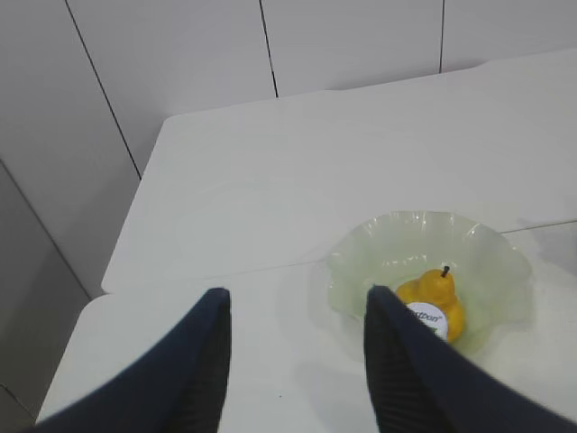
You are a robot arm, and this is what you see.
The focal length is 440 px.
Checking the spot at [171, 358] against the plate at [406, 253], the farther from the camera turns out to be the plate at [406, 253].
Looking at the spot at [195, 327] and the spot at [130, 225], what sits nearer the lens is the spot at [195, 327].
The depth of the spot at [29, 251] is 1.213 m.
